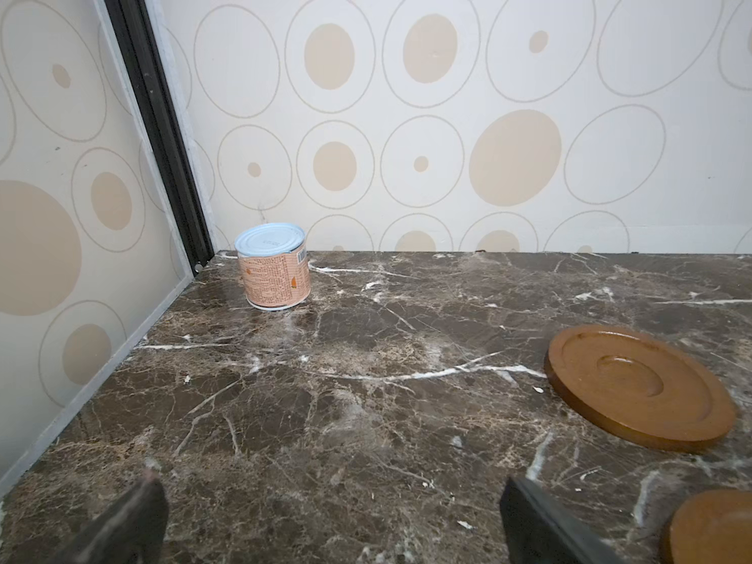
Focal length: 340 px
With the camera held level facing south, which way from centre lies the brown wooden disc coaster at (628,380), east or west?
Answer: west
Is it true that the brown wooden disc coaster at (628,380) is anywhere but the left half of the image?
Answer: yes
